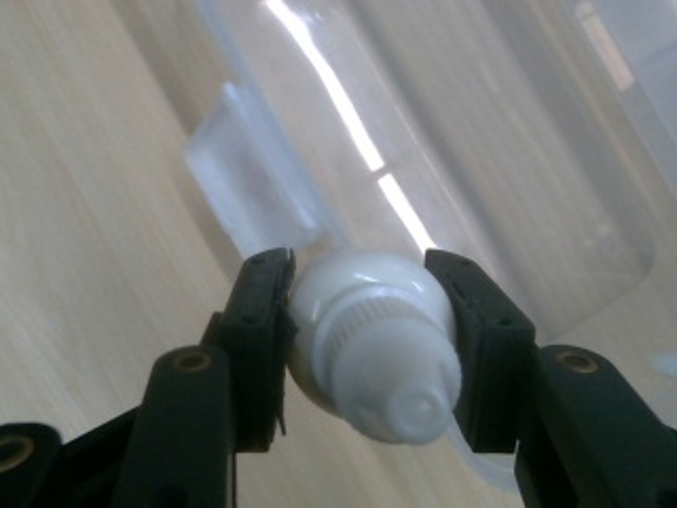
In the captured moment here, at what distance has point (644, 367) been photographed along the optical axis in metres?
0.287

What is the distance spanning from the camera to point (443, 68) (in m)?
0.278

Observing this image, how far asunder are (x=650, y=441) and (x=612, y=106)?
292mm

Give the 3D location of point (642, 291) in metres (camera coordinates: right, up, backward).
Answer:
(0.184, -0.023, -0.289)

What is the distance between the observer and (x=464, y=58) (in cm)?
28.0

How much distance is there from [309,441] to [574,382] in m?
0.220

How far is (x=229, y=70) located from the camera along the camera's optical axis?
0.263 meters

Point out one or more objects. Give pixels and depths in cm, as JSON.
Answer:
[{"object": "rounded white plastic tube", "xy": [373, 352], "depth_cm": 6.9}]

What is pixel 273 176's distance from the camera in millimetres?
166

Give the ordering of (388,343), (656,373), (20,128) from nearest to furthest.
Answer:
(388,343)
(20,128)
(656,373)

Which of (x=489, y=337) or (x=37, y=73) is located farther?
(x=37, y=73)

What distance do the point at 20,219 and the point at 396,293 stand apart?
0.827 ft

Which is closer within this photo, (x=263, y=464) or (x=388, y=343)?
(x=388, y=343)

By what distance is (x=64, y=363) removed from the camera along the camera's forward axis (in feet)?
0.806

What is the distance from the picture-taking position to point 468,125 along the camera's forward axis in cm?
27.9

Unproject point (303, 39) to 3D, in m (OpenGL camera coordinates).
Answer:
(-0.021, 0.126, -0.269)

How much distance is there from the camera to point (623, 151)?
290 millimetres

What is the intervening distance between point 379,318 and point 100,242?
8.95 inches
